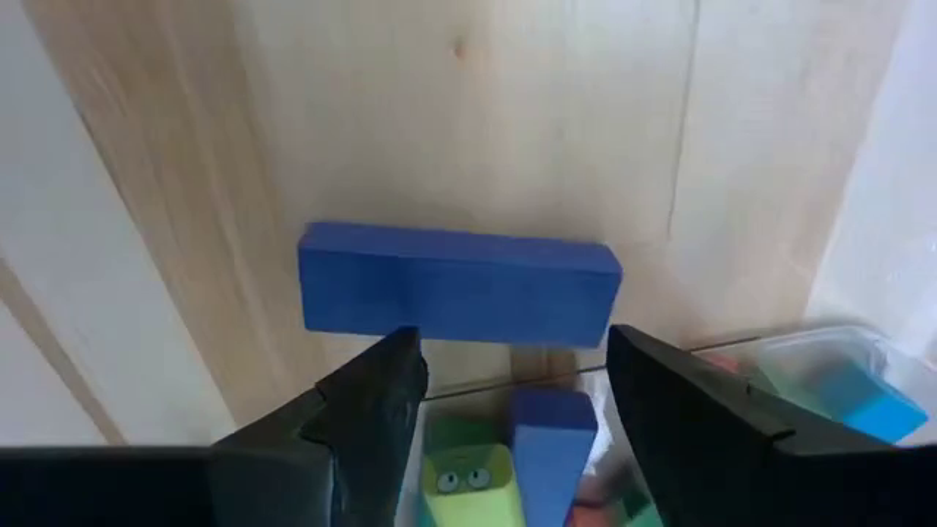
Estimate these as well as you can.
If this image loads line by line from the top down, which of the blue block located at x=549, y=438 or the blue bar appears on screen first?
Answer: the blue bar
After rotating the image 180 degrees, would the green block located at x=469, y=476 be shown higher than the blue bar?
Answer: yes
